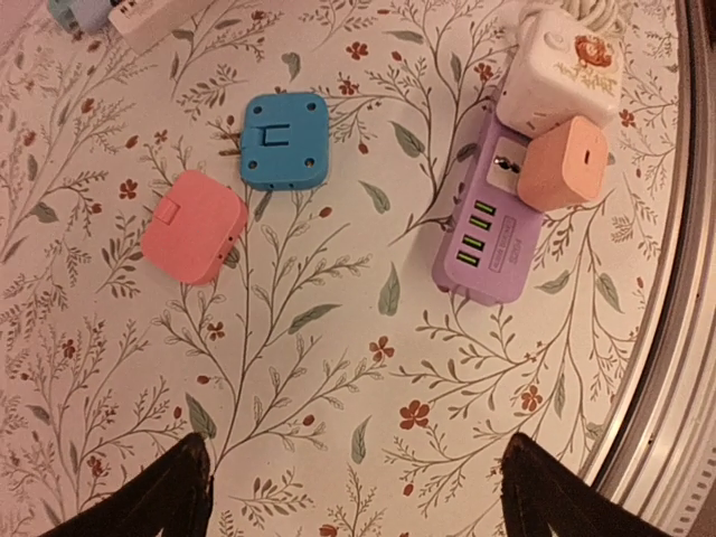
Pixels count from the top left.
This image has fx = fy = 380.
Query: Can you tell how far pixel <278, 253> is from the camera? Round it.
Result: 0.23 meters.
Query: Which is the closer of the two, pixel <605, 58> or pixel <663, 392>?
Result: Pixel <605, 58>.
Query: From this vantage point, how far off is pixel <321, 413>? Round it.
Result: 0.22 meters.
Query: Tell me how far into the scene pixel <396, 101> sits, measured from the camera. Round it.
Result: 0.25 meters.
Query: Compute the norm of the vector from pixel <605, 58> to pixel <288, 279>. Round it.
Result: 0.23 meters.
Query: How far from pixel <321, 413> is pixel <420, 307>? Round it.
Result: 0.09 meters.
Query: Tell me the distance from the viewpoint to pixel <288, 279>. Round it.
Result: 0.23 meters.
